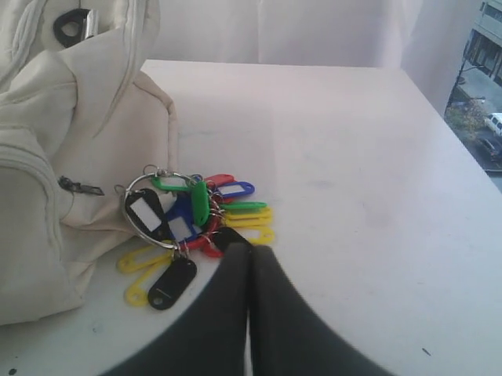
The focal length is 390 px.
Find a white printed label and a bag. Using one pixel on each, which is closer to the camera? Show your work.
White printed label: pixel (147, 215), depth ≈ 33.2 cm
Bag: pixel (86, 119), depth ≈ 24.4 cm
Depths: 24.4 < 33.2
Closer to the camera: bag
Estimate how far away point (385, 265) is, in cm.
32.6
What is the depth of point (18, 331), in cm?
27.4
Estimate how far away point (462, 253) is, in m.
0.338
